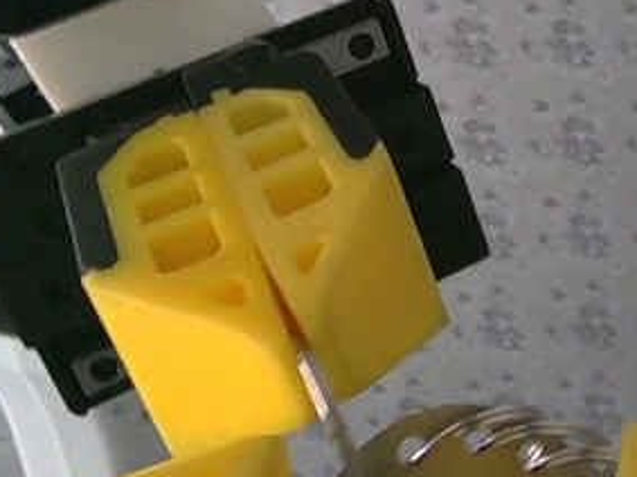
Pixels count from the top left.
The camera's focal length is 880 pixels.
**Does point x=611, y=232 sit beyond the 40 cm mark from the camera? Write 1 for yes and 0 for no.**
1

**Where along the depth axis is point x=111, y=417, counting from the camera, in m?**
0.352

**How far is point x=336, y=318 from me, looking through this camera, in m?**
0.126

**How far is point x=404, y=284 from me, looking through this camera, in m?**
0.141

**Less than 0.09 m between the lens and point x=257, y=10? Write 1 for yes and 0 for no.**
0

